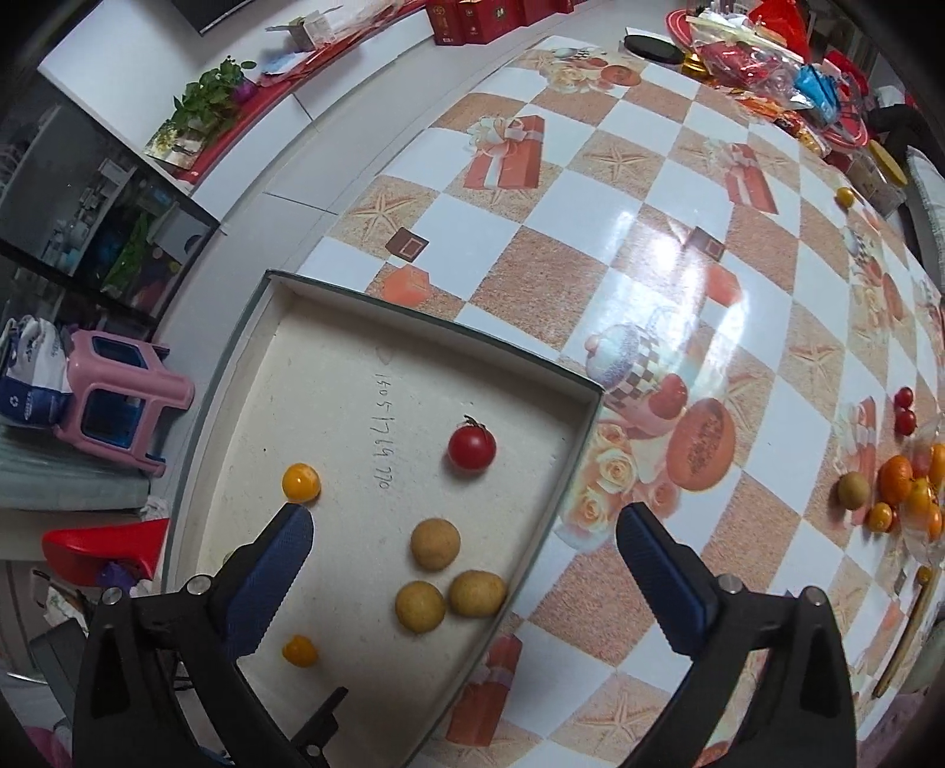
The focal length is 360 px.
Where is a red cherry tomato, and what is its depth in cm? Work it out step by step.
Location: (471, 449)
Edges: (457, 467), (487, 429)
Size in pixels = √((487 − 457)² + (467 − 429)²) = 48 px
Real size ≈ 2.3 cm
Depth = focal length × real size / size in pixels = 360 × 2.3 / 48 = 17.2 cm
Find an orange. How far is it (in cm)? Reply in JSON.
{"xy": [300, 651], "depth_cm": 16.7}
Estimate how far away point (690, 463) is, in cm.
16.7
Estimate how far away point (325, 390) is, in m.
0.21
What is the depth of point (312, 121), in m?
1.06
